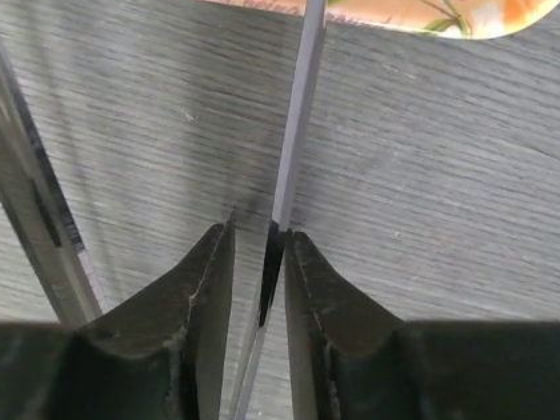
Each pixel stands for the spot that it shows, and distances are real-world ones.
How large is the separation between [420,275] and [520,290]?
33 mm

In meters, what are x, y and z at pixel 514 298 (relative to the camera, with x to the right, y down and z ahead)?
(0.074, 0.028, 0.169)

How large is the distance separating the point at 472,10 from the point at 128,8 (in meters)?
0.082

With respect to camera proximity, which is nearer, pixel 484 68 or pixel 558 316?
pixel 484 68

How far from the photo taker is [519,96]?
13.9cm

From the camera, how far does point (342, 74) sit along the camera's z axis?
5.31 inches

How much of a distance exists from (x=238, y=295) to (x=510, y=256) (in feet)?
0.277

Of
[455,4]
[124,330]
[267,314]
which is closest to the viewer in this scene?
[124,330]

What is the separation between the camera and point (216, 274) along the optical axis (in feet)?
0.390

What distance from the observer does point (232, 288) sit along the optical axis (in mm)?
165

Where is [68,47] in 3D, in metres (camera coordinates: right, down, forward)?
(-0.054, -0.042, 0.130)

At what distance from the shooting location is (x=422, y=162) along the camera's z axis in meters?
0.147

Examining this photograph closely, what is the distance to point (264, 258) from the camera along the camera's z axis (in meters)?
0.153

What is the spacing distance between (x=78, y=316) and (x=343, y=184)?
0.256 ft

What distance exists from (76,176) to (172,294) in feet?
0.224

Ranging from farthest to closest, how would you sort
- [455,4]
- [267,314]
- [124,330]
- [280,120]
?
1. [267,314]
2. [280,120]
3. [455,4]
4. [124,330]

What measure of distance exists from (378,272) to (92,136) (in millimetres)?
93

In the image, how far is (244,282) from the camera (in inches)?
6.45

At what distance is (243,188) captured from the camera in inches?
5.87

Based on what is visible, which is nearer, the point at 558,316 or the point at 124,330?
the point at 124,330

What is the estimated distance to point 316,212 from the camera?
0.503ft

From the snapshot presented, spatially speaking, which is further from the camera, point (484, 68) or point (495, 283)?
point (495, 283)

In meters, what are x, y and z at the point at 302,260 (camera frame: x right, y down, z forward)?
(0.005, 0.011, 0.116)
